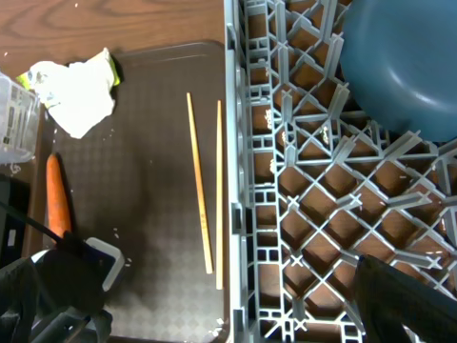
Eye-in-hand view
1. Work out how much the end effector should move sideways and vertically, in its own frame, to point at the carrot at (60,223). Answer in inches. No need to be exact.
8 inches left, then 7 inches down
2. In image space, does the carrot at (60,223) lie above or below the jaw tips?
above
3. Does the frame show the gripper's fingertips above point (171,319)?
yes
